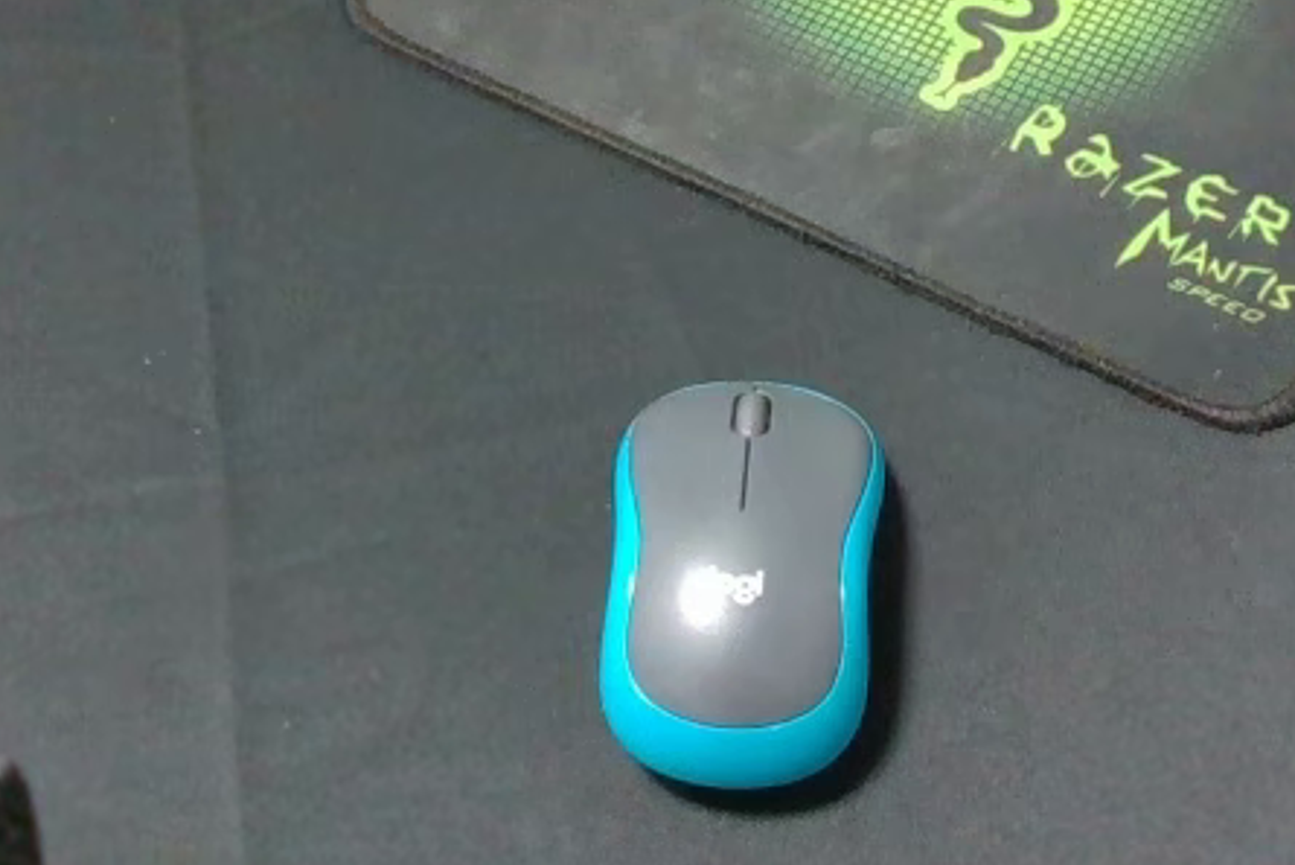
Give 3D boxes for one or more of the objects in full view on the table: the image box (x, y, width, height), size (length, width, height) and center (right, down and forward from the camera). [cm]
blue gray computer mouse: [599, 382, 286, 407]; [8.3, 5.3, 3.7]; [1.9, 3.2, 35.8] cm

